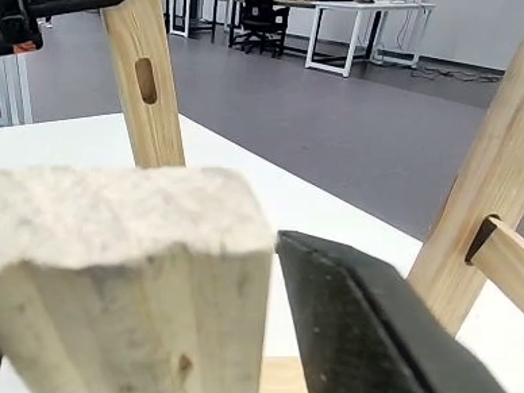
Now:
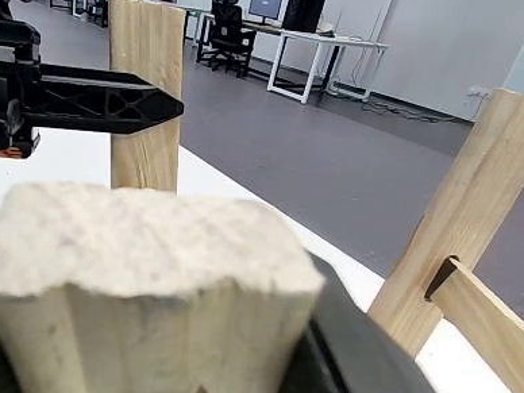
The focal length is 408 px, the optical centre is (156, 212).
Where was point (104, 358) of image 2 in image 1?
moved
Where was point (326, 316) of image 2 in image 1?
on the gripper
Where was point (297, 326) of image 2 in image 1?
on the gripper
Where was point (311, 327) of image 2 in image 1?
on the gripper
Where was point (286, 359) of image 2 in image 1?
on the gripper
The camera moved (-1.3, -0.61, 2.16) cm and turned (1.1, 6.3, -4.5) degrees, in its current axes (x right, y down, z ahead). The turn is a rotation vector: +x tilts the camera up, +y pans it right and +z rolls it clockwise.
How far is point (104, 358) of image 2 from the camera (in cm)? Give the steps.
Same point in image 1: it moved, so can't triangulate
Depth by eye ≈ 6.3 cm
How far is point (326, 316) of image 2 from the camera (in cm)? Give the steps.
Same point in image 1: it moves with the camera, so can't triangulate
Depth by eye ≈ 6.1 cm
